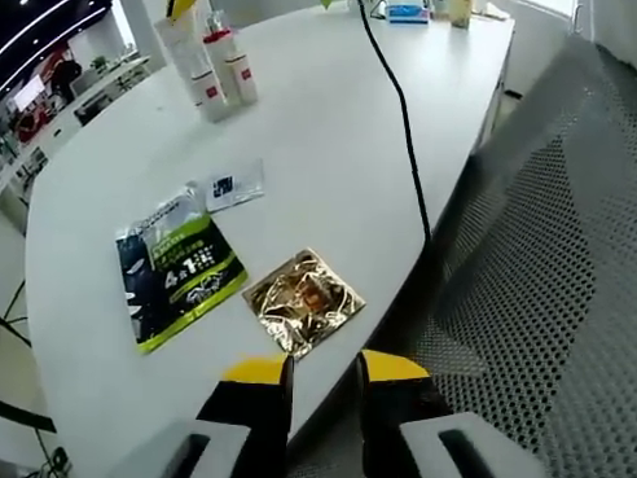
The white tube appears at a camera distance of 28.8 centimeters.
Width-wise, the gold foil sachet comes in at 6.2 centimeters.
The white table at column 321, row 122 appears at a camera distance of 31.7 centimeters.
